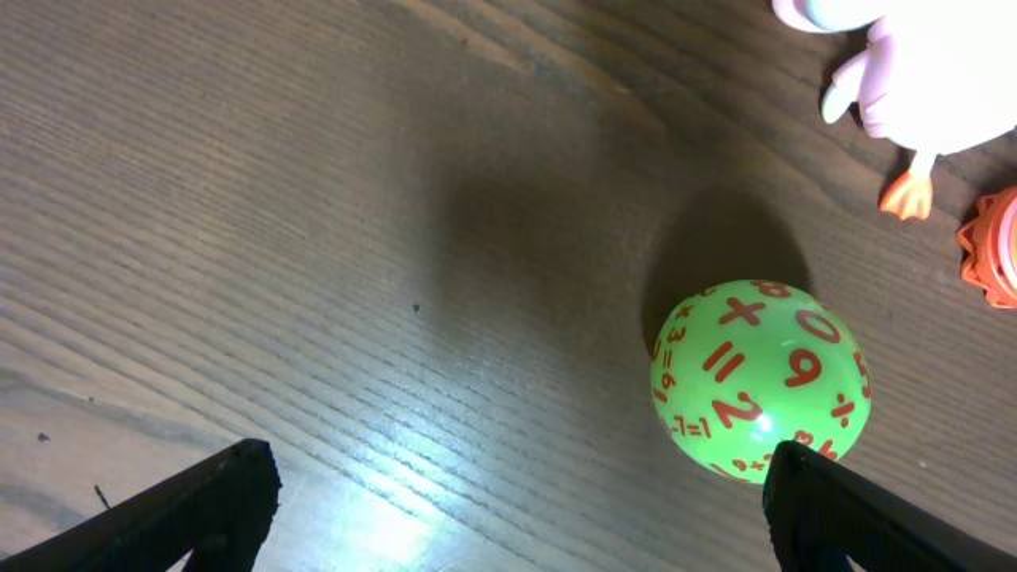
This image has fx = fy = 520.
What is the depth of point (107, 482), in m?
0.20
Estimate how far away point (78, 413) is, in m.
0.20
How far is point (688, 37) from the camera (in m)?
0.21
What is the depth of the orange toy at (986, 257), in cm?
20.5
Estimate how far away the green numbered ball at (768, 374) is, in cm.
15.2
